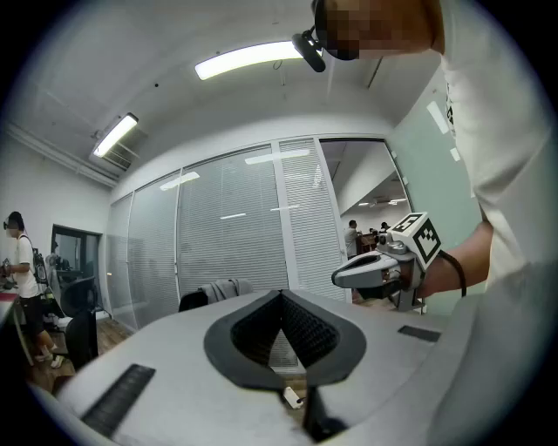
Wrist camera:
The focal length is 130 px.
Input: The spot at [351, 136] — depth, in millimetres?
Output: 1343 millimetres.
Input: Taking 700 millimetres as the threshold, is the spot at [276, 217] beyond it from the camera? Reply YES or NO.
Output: YES.
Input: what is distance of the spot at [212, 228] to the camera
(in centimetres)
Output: 129.4 centimetres.
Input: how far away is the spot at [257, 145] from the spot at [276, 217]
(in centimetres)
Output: 90.3 centimetres.
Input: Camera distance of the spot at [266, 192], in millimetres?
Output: 1313 millimetres.
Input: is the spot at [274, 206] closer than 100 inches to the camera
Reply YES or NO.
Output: YES.
